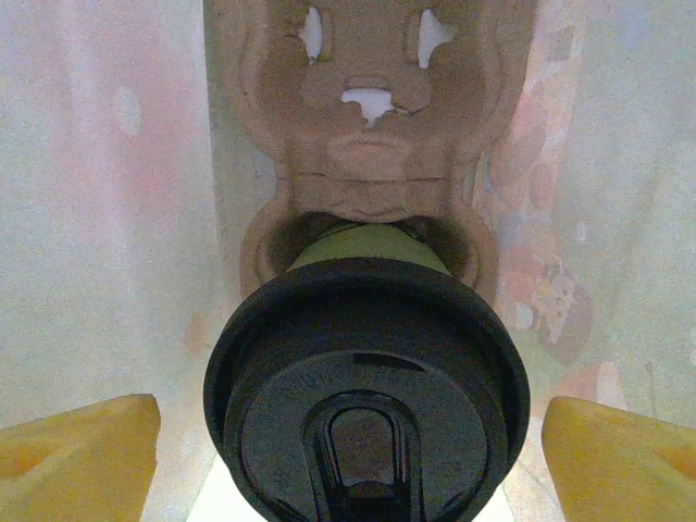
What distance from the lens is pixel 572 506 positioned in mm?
83

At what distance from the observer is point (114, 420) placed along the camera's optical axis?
0.255 ft

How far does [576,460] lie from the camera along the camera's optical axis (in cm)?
8.1

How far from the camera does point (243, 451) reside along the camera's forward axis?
91 millimetres

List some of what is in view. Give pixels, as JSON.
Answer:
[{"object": "carrier", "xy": [370, 163]}, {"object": "bag", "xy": [99, 218]}]

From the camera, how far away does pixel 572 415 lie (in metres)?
0.082

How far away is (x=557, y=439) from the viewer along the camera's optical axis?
88mm

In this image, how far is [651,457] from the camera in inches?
2.59

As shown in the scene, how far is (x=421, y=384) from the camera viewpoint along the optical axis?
83 millimetres

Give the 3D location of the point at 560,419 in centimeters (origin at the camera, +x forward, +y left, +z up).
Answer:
(8.7, -4.3, -3.3)

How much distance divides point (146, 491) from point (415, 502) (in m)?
0.057

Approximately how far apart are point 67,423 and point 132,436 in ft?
0.038

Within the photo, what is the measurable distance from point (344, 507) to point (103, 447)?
5.3 cm

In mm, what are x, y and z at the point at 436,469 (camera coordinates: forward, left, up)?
(90, -18, -45)

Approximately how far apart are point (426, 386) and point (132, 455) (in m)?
0.059
